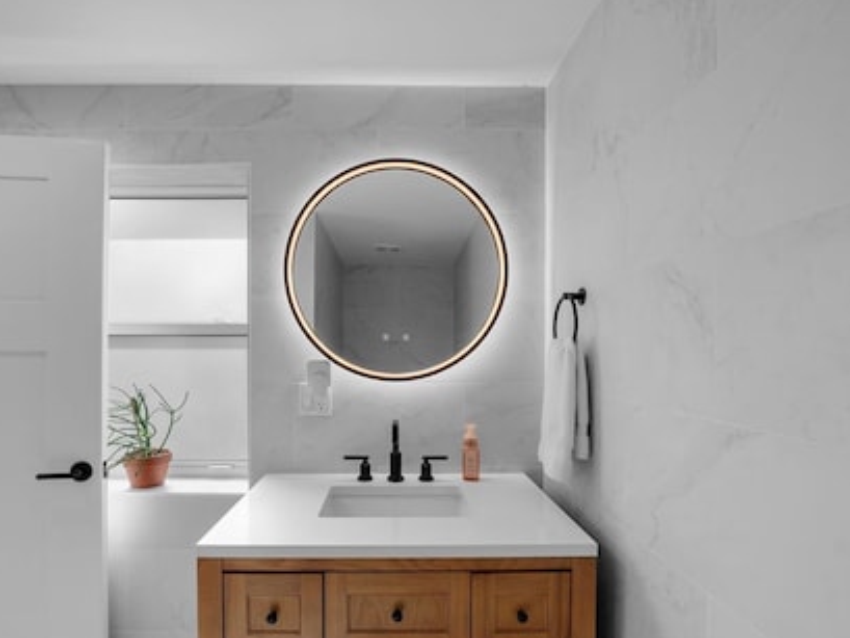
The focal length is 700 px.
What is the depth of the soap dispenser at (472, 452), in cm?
234.2
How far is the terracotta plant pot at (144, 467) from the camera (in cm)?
247.9
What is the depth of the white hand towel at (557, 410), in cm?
189.5
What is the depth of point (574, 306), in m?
1.949
